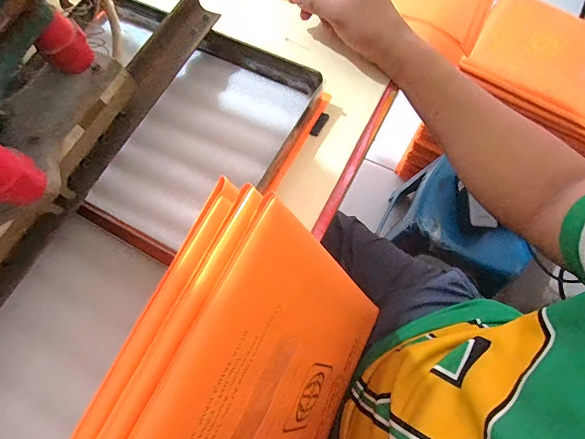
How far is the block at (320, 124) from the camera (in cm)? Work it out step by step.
Endpoints: (326, 113), (312, 136)
Real span ≈ 3.2 cm
Span in pixels = √((326 - 312)² + (136 - 113)²) = 27 px
Focal length ≈ 350 px
Depth = focal length × real span / span in pixels = 350 × 3.2 / 27 = 41.5 cm
